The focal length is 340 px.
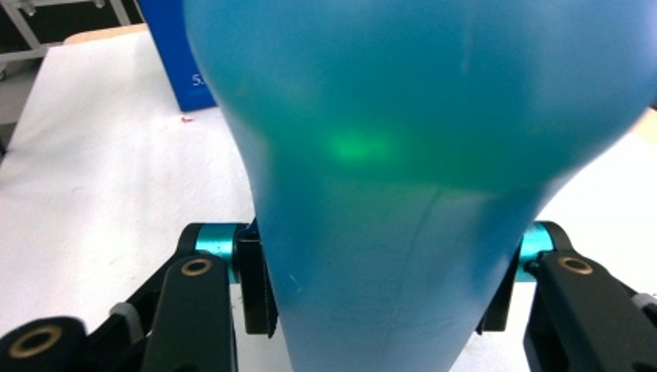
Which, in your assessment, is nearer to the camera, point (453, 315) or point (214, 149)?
point (453, 315)

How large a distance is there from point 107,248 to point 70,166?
0.100 m

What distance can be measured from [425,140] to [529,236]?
5.4 cm

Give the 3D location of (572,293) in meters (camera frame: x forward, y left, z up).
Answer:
(0.061, -0.045, -0.020)

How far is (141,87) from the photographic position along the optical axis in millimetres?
345

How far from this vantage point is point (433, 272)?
0.062 m

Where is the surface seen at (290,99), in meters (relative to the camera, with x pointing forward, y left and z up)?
(0.048, 0.005, 0.012)

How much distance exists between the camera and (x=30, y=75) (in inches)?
65.89

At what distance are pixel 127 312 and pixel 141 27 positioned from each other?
0.506 meters

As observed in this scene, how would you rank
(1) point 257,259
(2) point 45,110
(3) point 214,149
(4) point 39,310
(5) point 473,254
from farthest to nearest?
1. (2) point 45,110
2. (3) point 214,149
3. (4) point 39,310
4. (1) point 257,259
5. (5) point 473,254

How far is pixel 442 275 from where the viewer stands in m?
0.063

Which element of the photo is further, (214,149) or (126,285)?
(214,149)

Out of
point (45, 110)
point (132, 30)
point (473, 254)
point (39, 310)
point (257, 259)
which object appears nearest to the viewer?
point (473, 254)

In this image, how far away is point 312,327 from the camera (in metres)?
0.079

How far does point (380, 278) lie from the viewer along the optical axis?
6.2 centimetres

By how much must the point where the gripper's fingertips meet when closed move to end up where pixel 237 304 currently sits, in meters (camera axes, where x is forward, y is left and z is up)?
(0.076, 0.059, -0.060)

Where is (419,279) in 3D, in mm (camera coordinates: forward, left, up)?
(63, -17, -18)

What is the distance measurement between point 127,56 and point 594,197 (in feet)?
1.578

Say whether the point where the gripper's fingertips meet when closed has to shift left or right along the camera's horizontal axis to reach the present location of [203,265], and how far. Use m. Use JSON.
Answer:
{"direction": "left", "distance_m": 0.035}

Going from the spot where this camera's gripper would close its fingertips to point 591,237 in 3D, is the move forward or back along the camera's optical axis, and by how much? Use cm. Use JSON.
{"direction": "forward", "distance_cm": 10.3}

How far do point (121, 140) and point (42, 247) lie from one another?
0.351 ft

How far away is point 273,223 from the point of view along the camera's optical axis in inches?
2.49

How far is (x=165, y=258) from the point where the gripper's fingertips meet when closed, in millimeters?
152

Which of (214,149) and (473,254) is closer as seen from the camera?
(473,254)

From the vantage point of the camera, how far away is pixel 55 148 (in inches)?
11.08

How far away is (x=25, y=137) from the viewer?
0.955 ft

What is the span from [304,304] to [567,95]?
6.1 cm
